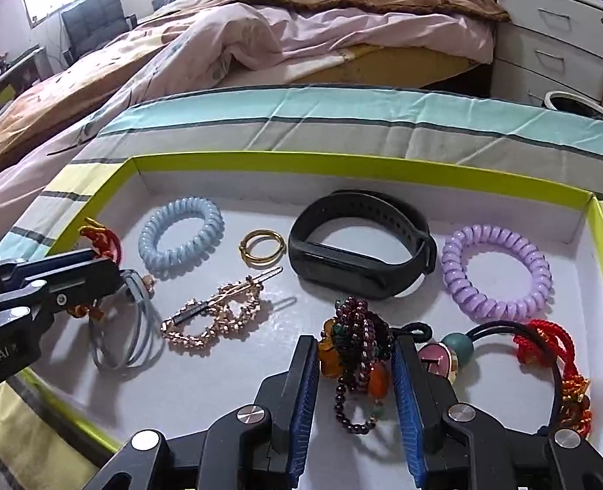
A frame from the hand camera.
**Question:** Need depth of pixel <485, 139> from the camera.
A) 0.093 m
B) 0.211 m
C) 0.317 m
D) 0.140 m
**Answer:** B

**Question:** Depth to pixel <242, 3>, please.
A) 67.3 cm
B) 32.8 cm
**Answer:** A

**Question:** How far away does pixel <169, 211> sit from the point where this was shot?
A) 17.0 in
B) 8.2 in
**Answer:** B

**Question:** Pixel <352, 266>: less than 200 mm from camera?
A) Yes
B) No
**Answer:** A

